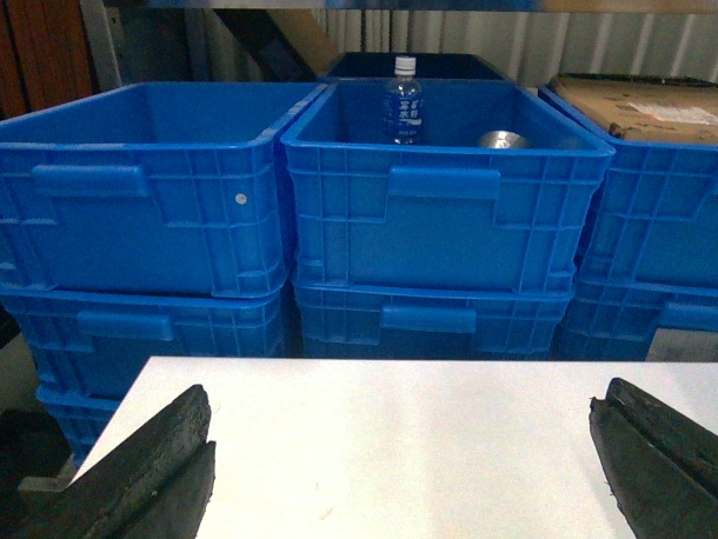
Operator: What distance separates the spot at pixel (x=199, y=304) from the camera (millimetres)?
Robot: 489 millimetres
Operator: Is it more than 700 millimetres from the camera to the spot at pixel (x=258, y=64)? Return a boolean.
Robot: true
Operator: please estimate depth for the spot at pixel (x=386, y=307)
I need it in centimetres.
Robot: 51.6 centimetres
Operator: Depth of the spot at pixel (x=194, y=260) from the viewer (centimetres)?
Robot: 47.5 centimetres
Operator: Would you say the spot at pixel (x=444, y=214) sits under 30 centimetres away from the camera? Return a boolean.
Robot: false
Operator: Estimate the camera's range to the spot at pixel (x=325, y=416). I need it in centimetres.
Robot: 42.6 centimetres
